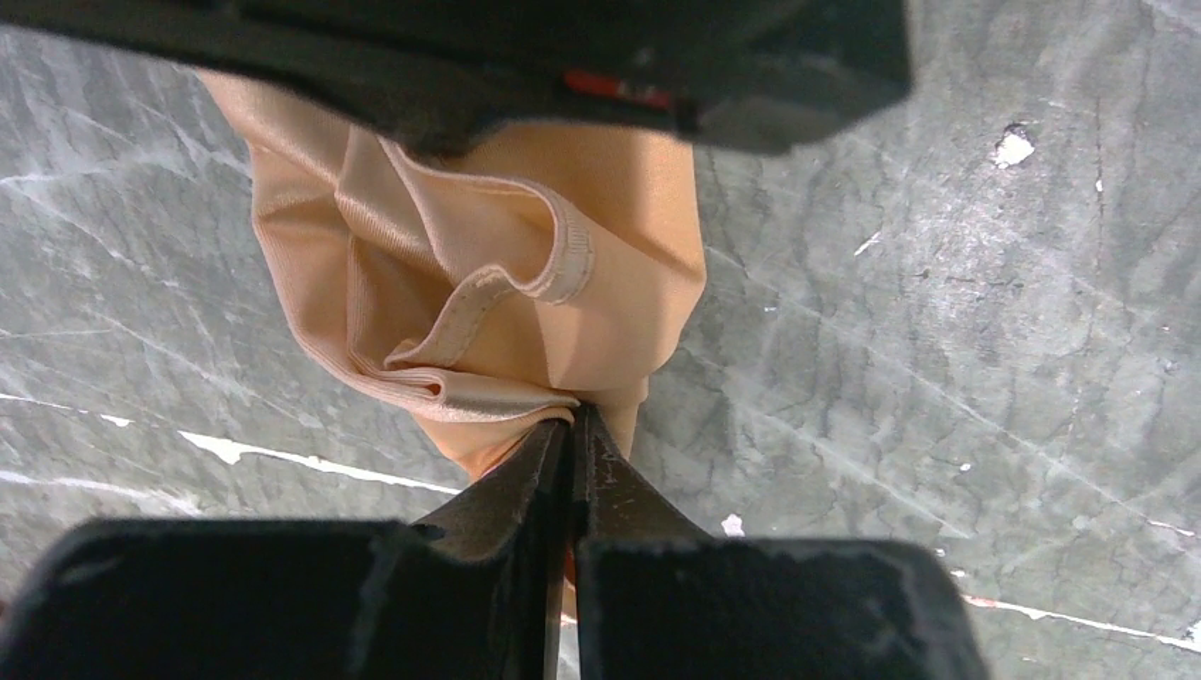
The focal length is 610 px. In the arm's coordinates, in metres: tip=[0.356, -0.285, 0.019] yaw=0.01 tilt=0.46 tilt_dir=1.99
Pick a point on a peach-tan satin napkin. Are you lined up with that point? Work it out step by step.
Peach-tan satin napkin: pixel (489, 272)
Spot straight below the gripper: (584, 391)
Gap right in the image ≈ -0.012 m
Gap up in the image ≈ 0.043 m
Image right, in the arm's axes = (cos(yaw), sin(yaw)) = (cos(0.01), sin(0.01)) = (1.000, 0.010)
Image up, in the arm's axes = (-sin(yaw), cos(yaw)) = (-0.010, 1.000)
Move = gap right · image right + gap up · image up = -0.012 · (1.000, 0.010) + 0.043 · (-0.010, 1.000) = (-0.012, 0.043) m
New position = tip + move = (0.356, -0.285) + (-0.012, 0.043) = (0.344, -0.242) m
Length of the move = √((-0.012)² + 0.043²) = 0.045 m
Lined up (within 0.02 m)? 0.045 ≥ 0.02, so no
